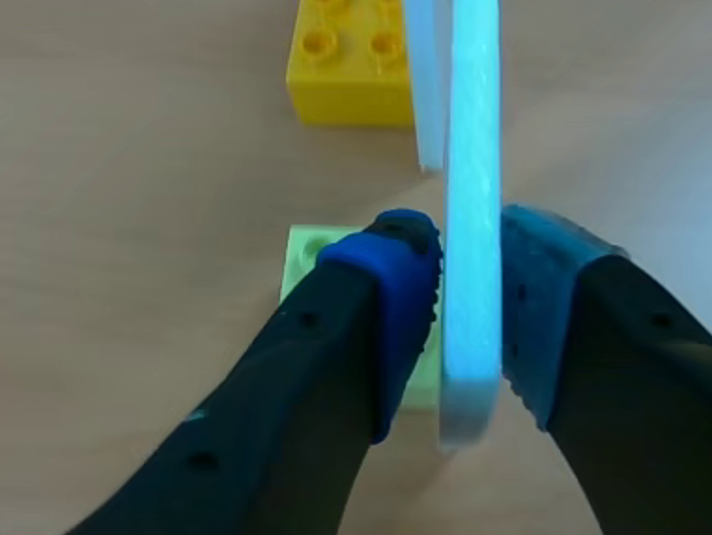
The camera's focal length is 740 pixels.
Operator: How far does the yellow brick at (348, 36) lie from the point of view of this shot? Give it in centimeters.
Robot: 16.5 centimeters
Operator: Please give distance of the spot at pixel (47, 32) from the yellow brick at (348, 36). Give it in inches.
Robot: 3.5 inches
